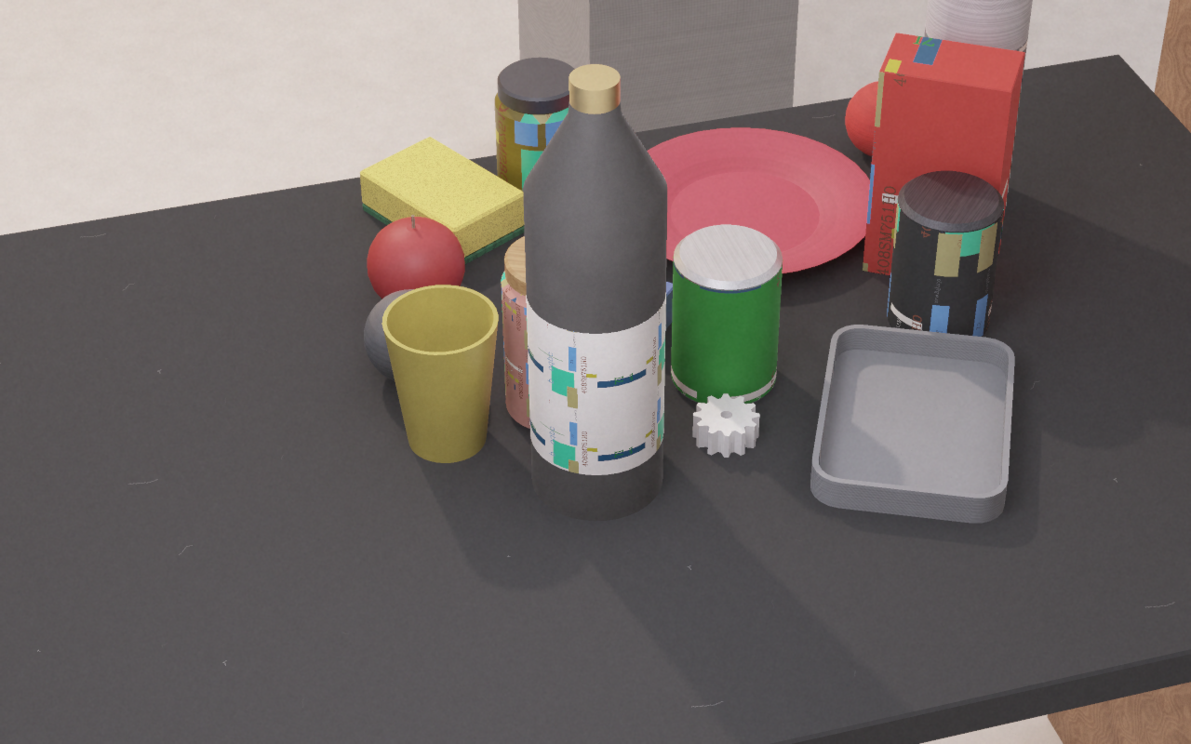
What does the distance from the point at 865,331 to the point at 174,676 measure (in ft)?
1.802

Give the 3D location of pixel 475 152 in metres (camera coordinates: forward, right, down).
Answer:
(3.403, -0.179, -0.327)

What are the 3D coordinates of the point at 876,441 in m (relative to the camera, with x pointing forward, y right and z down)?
(1.553, 0.191, 0.047)

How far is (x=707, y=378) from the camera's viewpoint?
1.566 meters

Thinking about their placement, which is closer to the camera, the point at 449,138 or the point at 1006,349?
the point at 1006,349

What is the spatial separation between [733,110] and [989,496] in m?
1.670

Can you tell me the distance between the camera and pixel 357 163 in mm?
3384

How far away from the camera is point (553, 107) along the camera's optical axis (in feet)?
5.614

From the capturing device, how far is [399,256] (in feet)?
5.354

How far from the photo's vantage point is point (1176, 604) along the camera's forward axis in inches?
56.36

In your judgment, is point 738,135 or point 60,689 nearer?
point 60,689

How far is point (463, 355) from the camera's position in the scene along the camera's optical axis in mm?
1476

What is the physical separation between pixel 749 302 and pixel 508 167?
30.3cm

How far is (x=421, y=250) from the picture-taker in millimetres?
1632

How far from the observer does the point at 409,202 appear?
1723 mm

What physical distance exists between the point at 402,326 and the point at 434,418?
0.218 ft

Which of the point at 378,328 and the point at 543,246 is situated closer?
the point at 543,246

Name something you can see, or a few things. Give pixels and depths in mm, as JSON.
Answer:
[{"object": "bottle", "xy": [595, 309], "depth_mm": 1387}, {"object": "gear", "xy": [726, 425], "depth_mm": 1542}]
